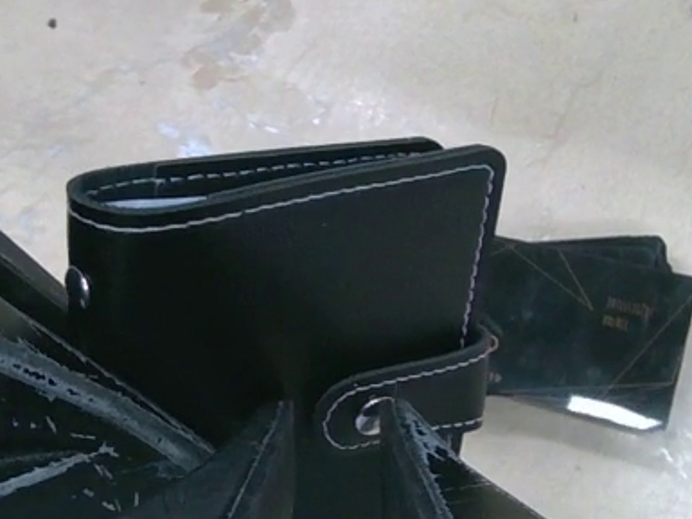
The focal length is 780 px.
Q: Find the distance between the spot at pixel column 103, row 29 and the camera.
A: 38.6 centimetres
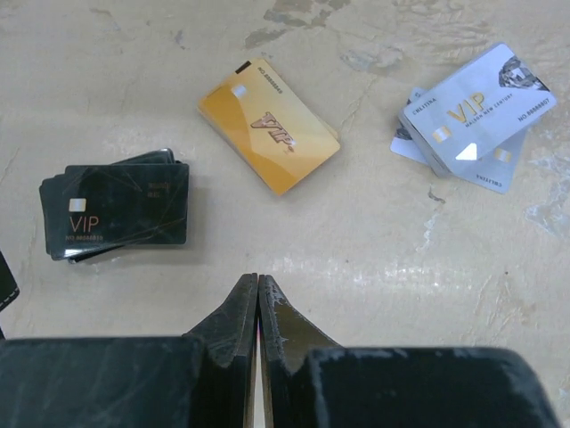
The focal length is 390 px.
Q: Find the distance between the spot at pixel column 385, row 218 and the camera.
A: 27.3 centimetres
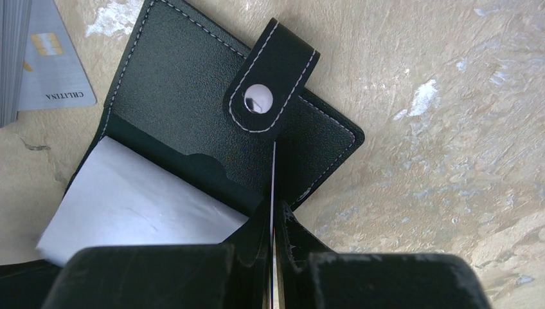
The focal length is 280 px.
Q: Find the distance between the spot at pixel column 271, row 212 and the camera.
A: 11.9 centimetres
